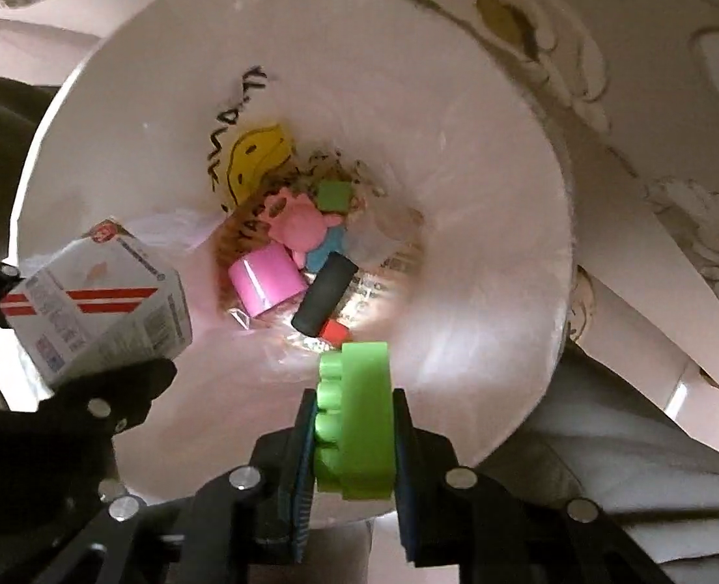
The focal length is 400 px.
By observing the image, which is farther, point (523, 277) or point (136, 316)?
point (523, 277)

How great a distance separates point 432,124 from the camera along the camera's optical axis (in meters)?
0.187

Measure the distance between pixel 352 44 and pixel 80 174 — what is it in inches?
6.20

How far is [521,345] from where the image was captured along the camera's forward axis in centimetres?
15.2

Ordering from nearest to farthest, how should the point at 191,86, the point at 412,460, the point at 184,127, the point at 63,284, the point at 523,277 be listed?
the point at 412,460 → the point at 63,284 → the point at 523,277 → the point at 191,86 → the point at 184,127

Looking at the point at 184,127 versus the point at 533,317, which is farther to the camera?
the point at 184,127

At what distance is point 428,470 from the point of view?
0.265 feet

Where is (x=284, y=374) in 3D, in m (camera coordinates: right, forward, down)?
(-0.063, 0.327, 0.069)

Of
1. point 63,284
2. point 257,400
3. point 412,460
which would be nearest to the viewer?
point 412,460

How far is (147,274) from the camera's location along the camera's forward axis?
0.377 ft

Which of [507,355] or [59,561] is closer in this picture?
[59,561]

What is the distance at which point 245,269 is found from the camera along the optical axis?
36.8cm

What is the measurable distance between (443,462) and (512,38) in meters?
0.125

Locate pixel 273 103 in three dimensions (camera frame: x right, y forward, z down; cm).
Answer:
(-5.8, 24.8, -13.0)

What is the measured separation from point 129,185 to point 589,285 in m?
0.433

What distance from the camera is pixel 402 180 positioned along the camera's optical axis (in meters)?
0.286

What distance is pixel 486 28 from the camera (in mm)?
109

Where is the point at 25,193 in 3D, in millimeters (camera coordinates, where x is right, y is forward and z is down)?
(-164, 140, -50)

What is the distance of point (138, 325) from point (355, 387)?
0.071 m

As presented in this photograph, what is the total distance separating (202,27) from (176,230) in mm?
155

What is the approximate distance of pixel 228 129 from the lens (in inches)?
10.11

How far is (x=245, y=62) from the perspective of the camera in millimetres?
196

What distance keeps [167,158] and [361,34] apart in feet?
0.502
